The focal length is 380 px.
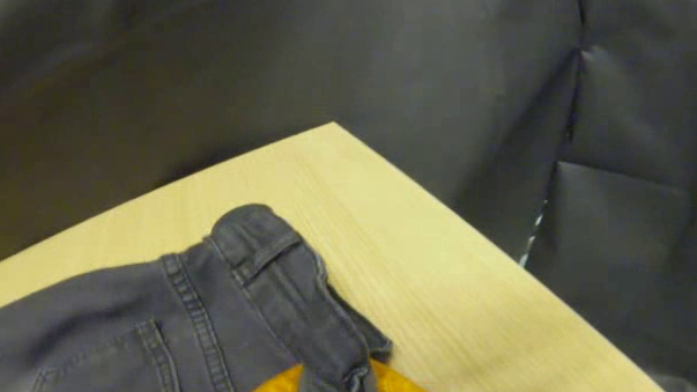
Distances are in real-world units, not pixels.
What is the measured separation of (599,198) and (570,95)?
16.9 cm

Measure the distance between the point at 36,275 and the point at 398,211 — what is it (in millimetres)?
350

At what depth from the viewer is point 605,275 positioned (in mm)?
458

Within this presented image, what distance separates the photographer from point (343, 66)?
356mm

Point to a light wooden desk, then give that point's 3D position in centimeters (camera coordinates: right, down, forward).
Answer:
[517, 348], at (7.8, 7.7, 14.2)

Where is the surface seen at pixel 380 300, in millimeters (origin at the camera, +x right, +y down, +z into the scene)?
(17, 60, 183)

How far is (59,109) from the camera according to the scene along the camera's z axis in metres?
0.27

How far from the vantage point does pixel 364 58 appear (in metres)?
0.36

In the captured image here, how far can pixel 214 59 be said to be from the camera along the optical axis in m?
0.31

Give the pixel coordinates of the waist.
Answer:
[283,278]

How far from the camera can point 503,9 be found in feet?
1.18

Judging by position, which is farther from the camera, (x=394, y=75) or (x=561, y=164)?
(x=561, y=164)

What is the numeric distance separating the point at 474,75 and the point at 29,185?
0.52m

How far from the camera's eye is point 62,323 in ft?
0.57

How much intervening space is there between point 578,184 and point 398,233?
1.260 ft

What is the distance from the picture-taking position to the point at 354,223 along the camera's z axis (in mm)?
240

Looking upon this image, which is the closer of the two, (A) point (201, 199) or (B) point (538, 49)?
(A) point (201, 199)

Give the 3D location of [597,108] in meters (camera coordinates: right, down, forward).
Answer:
(0.336, -0.140, 0.406)

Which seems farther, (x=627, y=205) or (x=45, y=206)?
(x=627, y=205)
